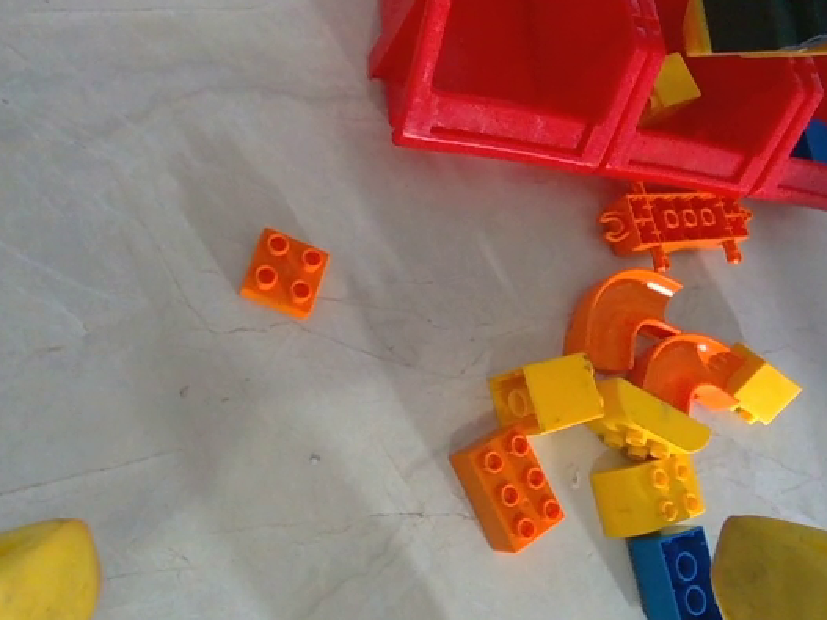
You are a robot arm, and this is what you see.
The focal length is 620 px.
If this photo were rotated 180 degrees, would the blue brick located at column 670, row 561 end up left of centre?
Yes

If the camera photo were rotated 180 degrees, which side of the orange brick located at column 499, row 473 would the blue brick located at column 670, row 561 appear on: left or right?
Left

